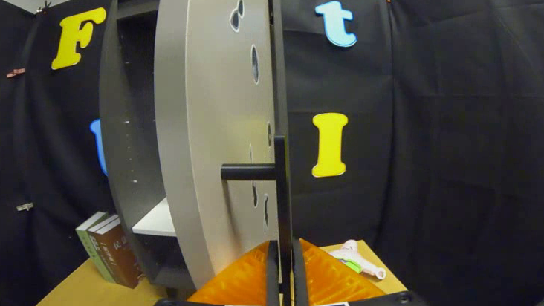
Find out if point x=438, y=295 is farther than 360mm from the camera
Yep.
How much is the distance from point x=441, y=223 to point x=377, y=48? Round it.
81cm.
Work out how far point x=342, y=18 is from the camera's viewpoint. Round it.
77cm.
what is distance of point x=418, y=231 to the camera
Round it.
81cm.
